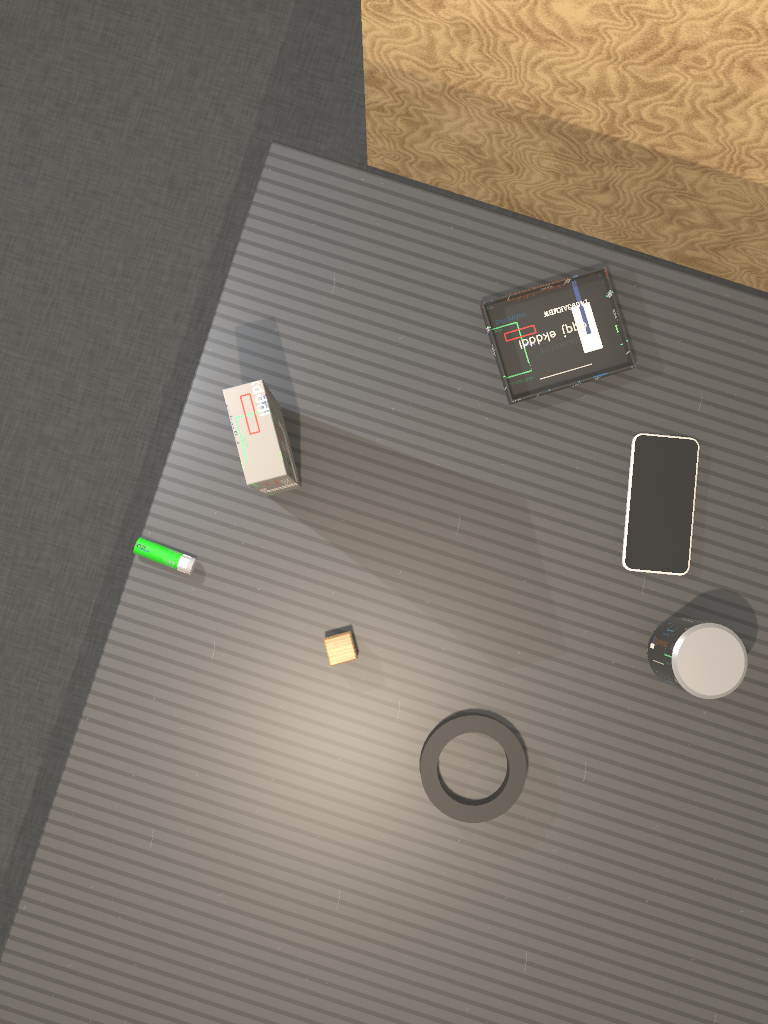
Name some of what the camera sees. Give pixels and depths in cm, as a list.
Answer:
- battery (165, 556): 117.5 cm
- can (697, 657): 107.9 cm

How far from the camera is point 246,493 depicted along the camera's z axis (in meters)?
1.197

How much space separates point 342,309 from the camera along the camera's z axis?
1205 millimetres

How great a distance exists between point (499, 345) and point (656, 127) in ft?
2.073

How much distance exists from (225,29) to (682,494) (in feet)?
4.912

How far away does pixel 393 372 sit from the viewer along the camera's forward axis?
1202 millimetres

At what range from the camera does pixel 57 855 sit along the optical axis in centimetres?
118.0

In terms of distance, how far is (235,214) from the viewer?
2.163 meters

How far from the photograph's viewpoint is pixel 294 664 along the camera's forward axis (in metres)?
1.189

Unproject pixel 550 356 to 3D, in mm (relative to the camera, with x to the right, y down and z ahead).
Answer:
(180, -168, 1200)

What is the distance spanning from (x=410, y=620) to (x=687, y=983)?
481 mm

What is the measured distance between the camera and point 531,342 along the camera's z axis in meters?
1.201

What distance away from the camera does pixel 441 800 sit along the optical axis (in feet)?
3.801

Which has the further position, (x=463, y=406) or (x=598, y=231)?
(x=598, y=231)

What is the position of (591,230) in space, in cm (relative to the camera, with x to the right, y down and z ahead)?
(39.8, -54.0, 213.0)

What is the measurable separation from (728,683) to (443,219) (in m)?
0.570

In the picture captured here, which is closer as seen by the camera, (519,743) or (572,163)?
(519,743)

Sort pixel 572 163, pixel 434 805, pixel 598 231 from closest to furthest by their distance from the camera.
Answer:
pixel 434 805 → pixel 572 163 → pixel 598 231
